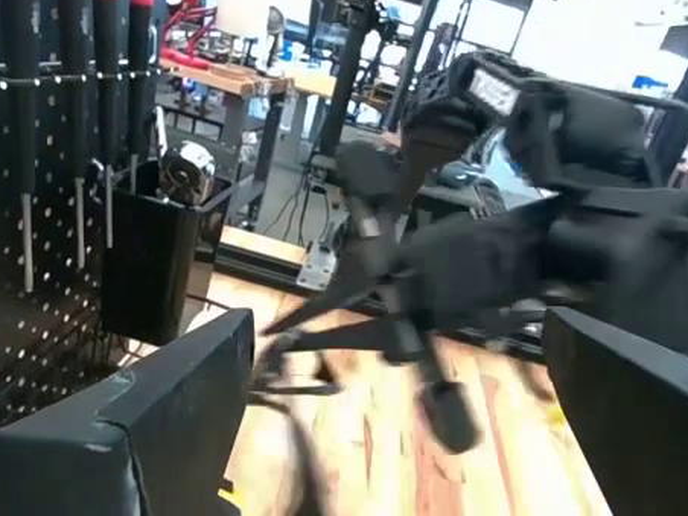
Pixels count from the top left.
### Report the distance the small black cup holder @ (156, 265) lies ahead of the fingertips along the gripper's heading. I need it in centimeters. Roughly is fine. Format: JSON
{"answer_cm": 25}

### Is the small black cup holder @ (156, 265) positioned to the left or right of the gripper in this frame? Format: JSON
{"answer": "left"}

